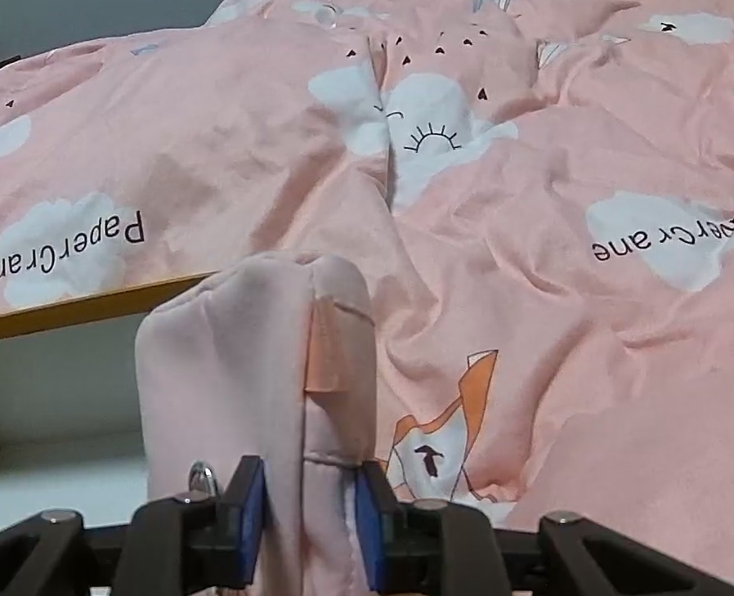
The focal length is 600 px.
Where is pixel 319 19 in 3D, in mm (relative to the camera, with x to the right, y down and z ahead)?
(-56, -359, 729)

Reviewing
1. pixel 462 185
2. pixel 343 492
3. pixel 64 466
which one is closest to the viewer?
pixel 343 492

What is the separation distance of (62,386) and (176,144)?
23.1 centimetres

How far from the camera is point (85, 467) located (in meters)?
0.336

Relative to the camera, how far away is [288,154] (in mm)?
461

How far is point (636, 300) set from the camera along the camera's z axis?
1.213ft

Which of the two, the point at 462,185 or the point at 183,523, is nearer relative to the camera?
the point at 183,523

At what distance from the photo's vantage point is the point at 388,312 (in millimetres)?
373

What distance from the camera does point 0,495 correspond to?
1.061 feet

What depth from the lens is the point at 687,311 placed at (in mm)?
351

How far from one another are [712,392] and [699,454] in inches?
1.70

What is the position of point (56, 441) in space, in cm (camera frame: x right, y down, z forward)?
(-19.8, 9.1, 34.9)

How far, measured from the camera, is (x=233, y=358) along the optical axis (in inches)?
5.78

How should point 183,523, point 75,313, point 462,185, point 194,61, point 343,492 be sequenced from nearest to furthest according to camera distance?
point 183,523 < point 343,492 < point 75,313 < point 462,185 < point 194,61

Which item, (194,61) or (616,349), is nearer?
(616,349)

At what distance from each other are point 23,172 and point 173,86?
0.551 ft

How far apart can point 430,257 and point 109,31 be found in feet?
5.859

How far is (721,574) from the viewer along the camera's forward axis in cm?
14.9

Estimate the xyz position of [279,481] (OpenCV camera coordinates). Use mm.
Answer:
(-19, 41, 131)

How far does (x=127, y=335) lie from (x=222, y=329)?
0.560 feet

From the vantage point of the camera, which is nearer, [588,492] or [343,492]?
[343,492]

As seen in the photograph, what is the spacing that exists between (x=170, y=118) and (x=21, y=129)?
211 millimetres

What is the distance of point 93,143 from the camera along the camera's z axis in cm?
50.2
